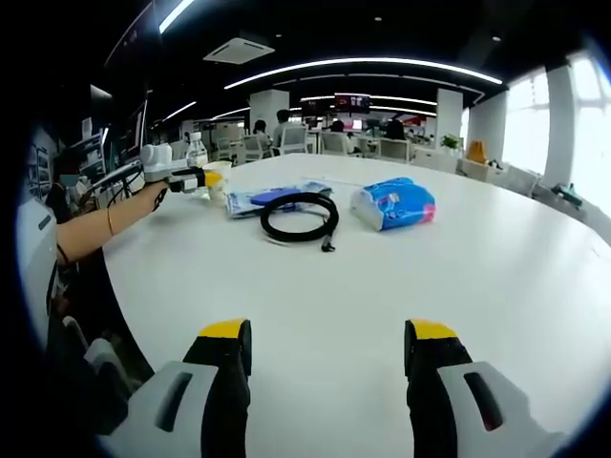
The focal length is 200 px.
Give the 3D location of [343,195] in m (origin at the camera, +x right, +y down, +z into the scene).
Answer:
(0.046, -0.088, 0.460)

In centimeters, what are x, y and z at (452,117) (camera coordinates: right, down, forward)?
(326.6, -290.9, 368.9)

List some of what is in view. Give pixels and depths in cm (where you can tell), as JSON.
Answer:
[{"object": "bottle", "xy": [196, 153], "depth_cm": 40.9}, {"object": "cable", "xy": [298, 216]}, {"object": "cup", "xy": [218, 192], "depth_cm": 42.5}]

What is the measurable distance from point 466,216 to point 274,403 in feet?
1.572

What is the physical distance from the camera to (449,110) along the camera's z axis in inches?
144.03

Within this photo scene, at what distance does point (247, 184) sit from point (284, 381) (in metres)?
0.550

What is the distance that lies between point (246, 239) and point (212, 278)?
9.1 cm

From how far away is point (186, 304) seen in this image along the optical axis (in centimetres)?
16.6

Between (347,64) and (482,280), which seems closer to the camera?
(482,280)

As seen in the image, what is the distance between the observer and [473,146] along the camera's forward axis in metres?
2.851

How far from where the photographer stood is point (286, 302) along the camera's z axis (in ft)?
0.599

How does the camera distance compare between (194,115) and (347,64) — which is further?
(194,115)

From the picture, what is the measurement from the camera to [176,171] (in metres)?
0.317

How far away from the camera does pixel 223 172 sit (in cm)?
41.2

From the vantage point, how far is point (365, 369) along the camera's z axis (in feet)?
0.400

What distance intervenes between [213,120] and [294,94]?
2453 mm

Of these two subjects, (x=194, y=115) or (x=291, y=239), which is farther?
(x=194, y=115)

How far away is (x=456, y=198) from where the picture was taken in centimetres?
48.0
